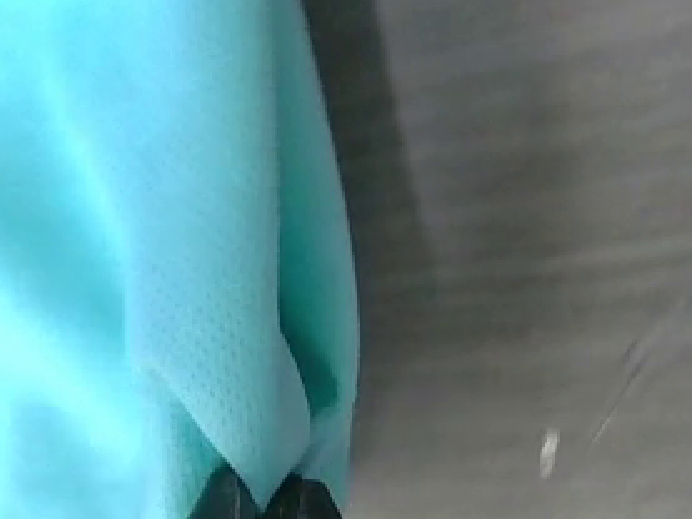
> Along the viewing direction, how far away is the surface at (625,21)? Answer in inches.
around 6.3 in
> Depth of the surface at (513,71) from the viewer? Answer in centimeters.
around 16.7 cm
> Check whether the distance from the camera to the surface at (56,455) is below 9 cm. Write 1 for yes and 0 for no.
0
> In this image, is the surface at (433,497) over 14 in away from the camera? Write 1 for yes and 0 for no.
0
